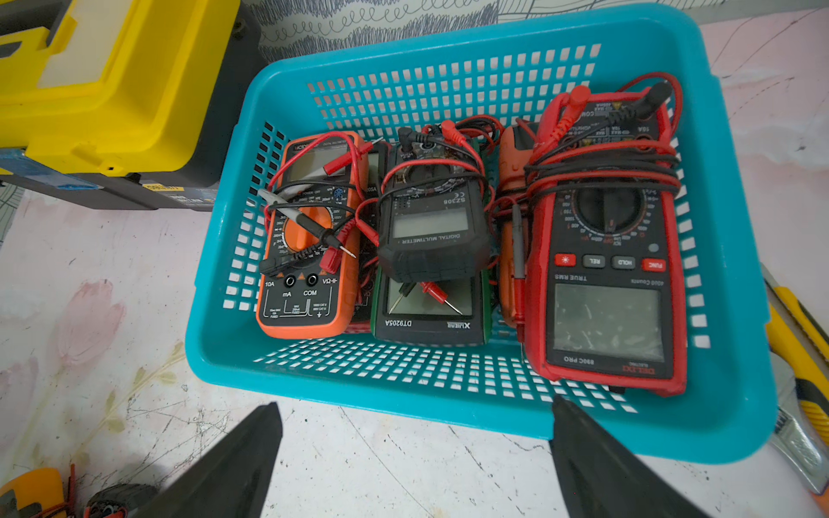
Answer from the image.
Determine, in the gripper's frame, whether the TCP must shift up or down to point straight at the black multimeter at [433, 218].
up
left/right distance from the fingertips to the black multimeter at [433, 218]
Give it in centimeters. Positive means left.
-1.2
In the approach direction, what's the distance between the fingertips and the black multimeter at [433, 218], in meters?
0.107
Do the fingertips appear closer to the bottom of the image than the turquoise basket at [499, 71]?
yes
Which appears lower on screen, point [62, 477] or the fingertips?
point [62, 477]
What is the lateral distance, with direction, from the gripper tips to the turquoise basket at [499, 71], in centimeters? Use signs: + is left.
-7.2
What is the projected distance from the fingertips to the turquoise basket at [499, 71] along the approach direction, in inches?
8.6
